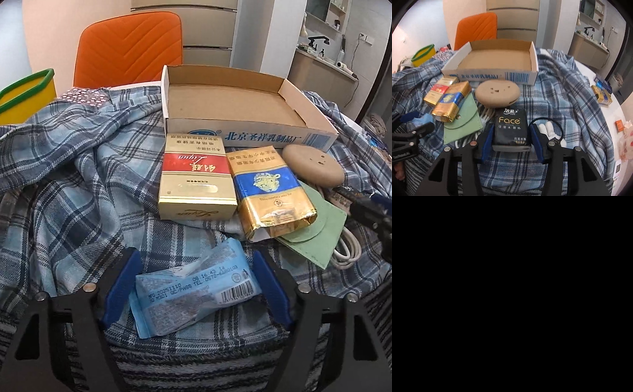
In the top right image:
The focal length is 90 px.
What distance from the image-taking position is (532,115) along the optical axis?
158 mm

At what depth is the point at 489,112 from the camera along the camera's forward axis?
0.494 feet

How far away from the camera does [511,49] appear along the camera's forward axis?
11.69 inches

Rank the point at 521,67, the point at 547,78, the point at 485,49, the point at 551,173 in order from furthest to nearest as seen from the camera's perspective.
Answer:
the point at 485,49 > the point at 521,67 > the point at 547,78 > the point at 551,173

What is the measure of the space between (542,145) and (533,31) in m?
1.031

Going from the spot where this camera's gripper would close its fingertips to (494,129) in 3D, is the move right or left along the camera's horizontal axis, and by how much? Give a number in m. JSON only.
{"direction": "left", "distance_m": 0.023}

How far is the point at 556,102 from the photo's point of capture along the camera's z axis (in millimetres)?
167

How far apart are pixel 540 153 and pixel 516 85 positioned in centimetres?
13.0

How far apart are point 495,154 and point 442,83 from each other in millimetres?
191

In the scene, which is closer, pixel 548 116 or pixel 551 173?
pixel 551 173

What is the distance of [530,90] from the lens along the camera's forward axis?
19.3 cm

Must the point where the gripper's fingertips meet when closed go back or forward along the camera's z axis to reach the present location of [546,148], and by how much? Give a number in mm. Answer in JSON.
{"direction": "back", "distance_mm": 60}

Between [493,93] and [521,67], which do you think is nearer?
[493,93]

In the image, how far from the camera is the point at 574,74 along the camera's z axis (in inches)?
7.47

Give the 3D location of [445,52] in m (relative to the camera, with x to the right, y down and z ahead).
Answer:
(-0.313, -0.233, 0.304)

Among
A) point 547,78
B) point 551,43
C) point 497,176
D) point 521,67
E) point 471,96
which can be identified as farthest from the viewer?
point 551,43

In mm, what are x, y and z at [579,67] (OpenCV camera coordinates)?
(268, -134, 279)

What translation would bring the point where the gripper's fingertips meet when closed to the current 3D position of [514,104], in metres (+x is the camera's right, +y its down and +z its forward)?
(0.003, -0.031, 0.034)

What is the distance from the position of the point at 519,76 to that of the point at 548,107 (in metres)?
0.084

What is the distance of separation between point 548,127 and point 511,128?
0.226ft

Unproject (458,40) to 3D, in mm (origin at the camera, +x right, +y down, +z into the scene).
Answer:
(-403, -453, 492)

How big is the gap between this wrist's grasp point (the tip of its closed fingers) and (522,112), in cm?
2.6

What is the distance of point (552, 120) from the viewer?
0.147m

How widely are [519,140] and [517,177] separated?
0.061 meters

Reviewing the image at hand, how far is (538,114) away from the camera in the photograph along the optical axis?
157 millimetres

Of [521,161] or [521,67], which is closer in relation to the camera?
[521,161]

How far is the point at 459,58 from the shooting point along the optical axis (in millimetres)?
243
